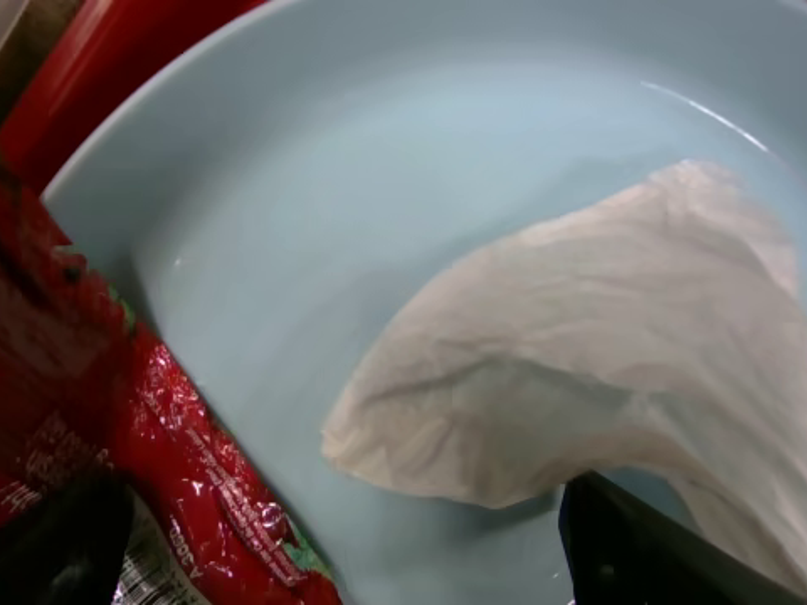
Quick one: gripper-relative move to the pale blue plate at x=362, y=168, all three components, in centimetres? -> Right by 0.4 centimetres / up by 5.0 centimetres / forward by 3.1 centimetres
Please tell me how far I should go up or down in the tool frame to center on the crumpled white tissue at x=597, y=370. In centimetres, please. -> Up by 1.7 centimetres
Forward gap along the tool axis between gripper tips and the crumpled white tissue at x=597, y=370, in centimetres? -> 1.4 centimetres
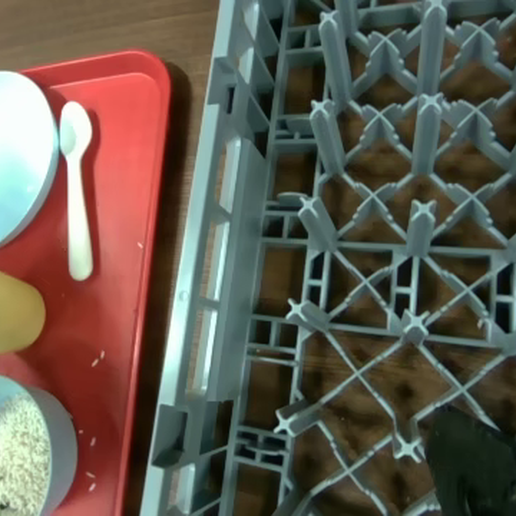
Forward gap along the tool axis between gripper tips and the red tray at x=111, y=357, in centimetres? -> 21.7 centimetres
